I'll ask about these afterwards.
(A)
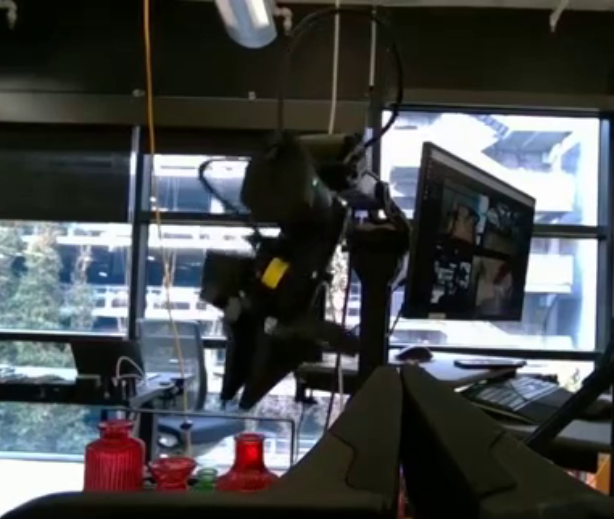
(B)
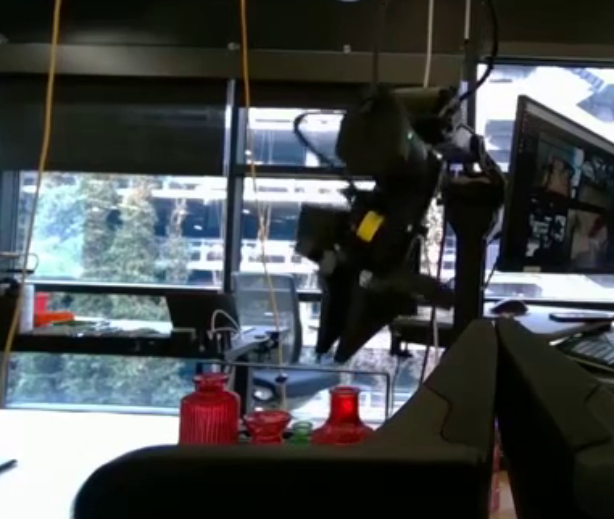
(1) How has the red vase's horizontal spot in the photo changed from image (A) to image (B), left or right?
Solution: Right
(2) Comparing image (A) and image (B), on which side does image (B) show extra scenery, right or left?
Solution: Left
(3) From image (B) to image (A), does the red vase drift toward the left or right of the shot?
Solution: Left
